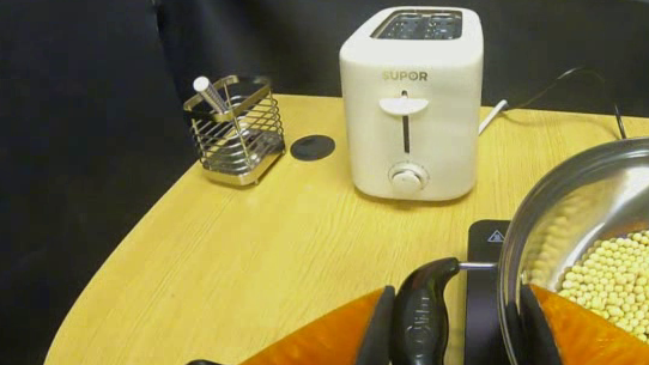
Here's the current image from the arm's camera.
Of the pair pixel (377, 336) and pixel (402, 43), the one farther out is pixel (402, 43).
Pixel (261, 41) is at a depth of 68 cm.
Between pixel (402, 43) and pixel (393, 272), the distance is 21 cm.
The depth at pixel (193, 10) is 67 cm.
From where the picture was taken, pixel (363, 261) is about 31 cm away.
The camera sees pixel (393, 272) at a depth of 30 cm.
Measured from the camera, pixel (513, 58) is 55 cm away.
The vector from pixel (377, 336) to pixel (261, 41) has a length of 68 cm.
